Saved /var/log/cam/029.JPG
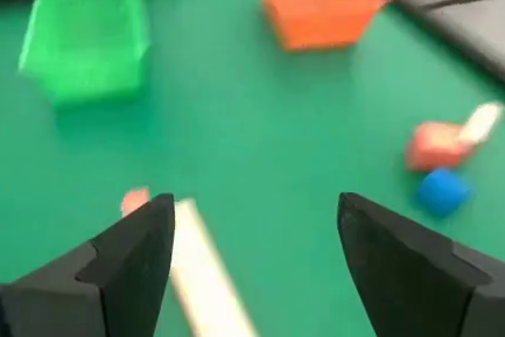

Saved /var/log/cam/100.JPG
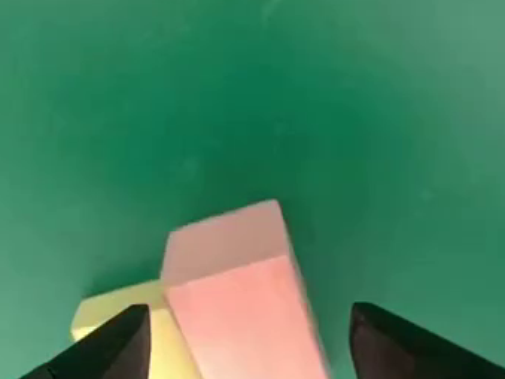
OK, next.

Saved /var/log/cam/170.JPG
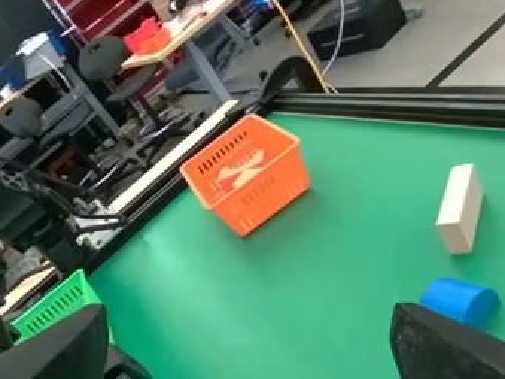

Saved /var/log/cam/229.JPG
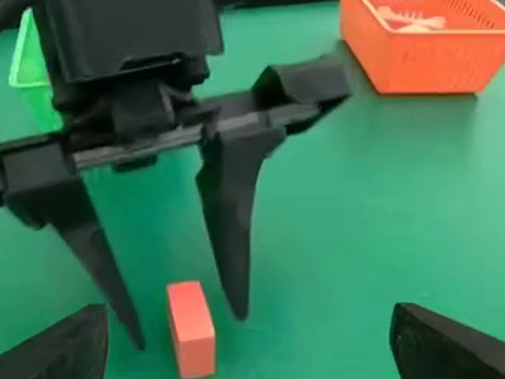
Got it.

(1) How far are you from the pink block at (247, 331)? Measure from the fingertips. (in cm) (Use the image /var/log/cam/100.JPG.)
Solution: About 0.5 centimeters
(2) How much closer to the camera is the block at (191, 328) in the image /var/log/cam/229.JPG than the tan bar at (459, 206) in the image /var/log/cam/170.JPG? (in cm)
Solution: 12.2 centimeters
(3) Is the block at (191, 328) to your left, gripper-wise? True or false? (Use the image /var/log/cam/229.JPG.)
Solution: True
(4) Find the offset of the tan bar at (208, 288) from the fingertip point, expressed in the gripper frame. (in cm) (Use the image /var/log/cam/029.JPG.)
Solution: 1.7 centimeters left; 12.1 centimeters down; 10.1 centimeters forward
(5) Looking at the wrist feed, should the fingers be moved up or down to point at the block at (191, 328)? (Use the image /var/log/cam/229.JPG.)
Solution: Down
